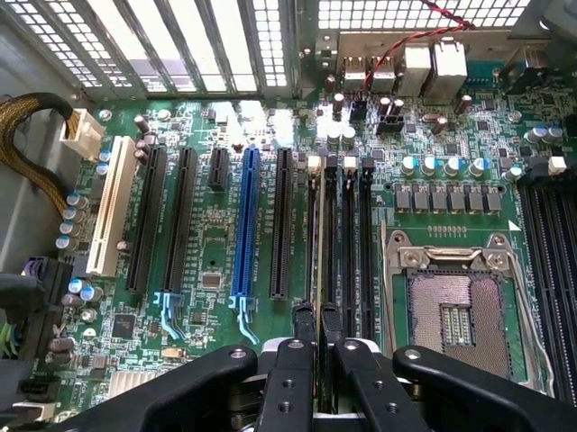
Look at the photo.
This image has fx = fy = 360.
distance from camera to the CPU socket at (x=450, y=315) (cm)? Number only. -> 18.9
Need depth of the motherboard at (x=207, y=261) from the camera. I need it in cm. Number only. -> 20.8
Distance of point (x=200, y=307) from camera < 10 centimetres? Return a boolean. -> False
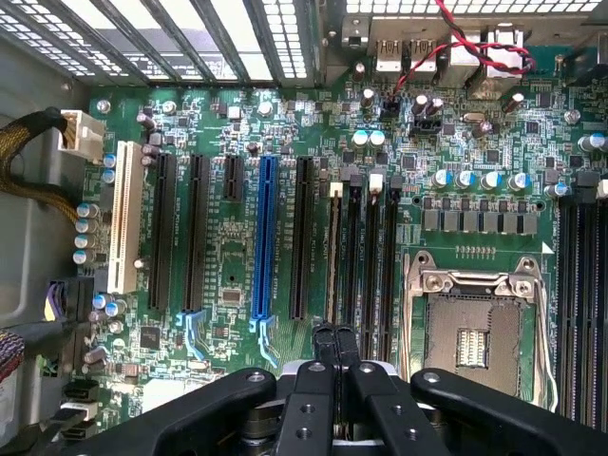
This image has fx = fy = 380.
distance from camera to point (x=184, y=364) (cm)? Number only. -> 21.7
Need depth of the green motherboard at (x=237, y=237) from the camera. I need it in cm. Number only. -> 21.7
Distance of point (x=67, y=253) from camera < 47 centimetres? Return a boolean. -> True
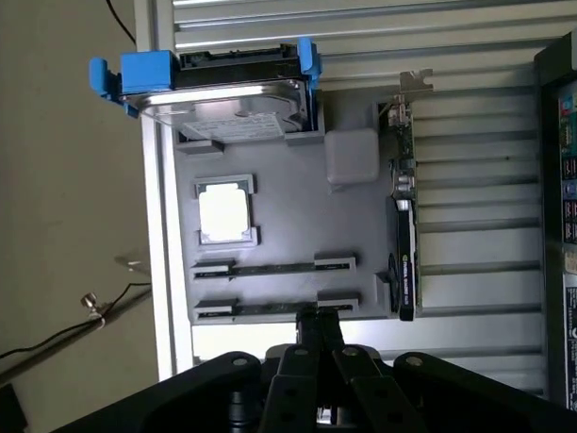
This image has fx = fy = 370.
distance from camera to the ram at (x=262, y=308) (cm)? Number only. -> 33.7
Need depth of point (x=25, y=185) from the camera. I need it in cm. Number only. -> 124.6
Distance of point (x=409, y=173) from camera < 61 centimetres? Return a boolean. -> True
